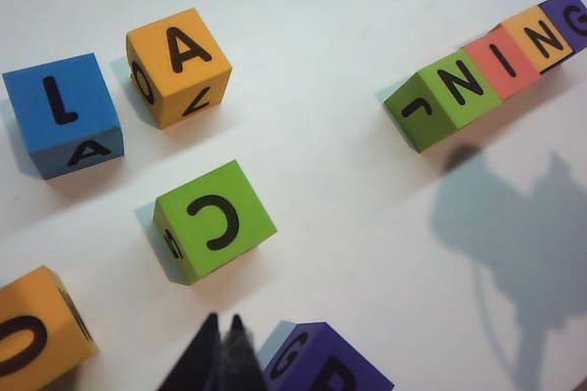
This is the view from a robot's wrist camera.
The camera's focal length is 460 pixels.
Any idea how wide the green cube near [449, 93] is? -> 4.9 cm
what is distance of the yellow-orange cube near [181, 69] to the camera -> 28.8 cm
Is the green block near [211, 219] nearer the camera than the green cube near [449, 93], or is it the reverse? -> the green block
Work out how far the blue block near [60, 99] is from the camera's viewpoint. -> 26.2 cm
